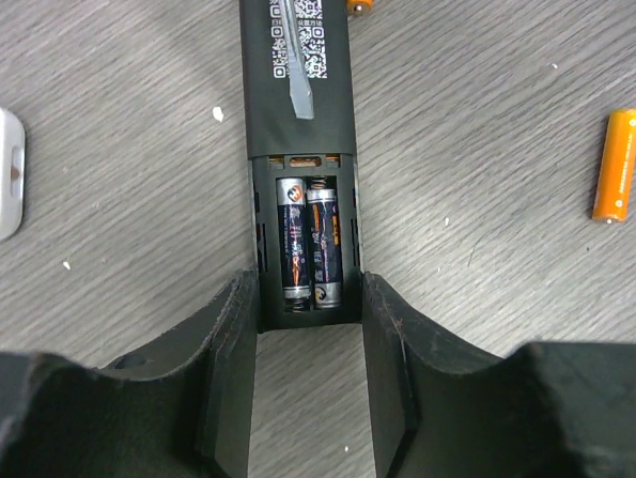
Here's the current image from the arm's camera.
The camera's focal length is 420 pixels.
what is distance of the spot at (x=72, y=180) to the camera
0.158 meters.
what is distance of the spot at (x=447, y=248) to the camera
0.159 meters.
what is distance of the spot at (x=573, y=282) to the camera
0.159 meters.
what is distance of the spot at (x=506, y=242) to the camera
0.159 meters.
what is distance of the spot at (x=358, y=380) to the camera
0.086 meters.
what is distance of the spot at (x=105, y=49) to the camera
0.161 meters.
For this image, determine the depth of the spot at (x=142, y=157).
0.159 meters.
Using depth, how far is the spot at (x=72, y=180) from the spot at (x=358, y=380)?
0.134 meters.
